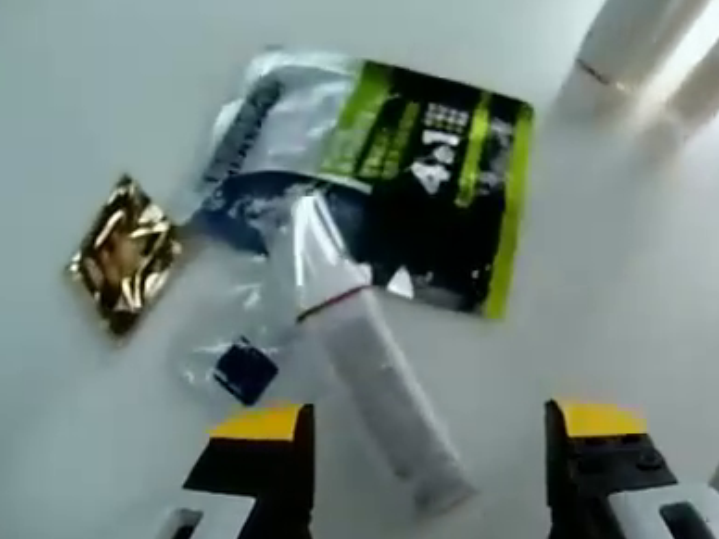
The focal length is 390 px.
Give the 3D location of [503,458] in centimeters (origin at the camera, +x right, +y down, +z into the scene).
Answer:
(5.5, 7.8, 13.9)

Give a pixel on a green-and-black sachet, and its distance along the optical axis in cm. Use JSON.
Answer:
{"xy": [440, 180], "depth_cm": 17.0}

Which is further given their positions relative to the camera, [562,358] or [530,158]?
[530,158]

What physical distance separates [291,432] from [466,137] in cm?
15.0

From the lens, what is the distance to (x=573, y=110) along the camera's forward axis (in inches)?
7.23

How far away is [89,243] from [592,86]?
10.82 inches

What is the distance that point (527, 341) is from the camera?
151 millimetres

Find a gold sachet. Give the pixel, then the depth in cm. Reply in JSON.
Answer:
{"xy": [123, 258], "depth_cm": 16.4}

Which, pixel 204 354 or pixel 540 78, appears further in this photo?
pixel 540 78

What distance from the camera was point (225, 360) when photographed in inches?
6.00

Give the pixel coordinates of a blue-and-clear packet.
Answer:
[243, 369]

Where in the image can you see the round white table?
(28, 60)

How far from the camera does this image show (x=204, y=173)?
0.580 feet

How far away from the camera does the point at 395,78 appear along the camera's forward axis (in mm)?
189

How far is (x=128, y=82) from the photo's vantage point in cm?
20.2

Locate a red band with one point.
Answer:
[334,300]

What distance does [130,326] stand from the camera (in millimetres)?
159

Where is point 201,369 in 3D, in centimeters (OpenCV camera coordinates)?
(-6.7, 4.2, 15.3)

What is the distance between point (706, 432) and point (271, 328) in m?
0.221

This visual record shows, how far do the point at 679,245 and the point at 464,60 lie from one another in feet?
0.527

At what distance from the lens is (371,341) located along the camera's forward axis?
0.125 m
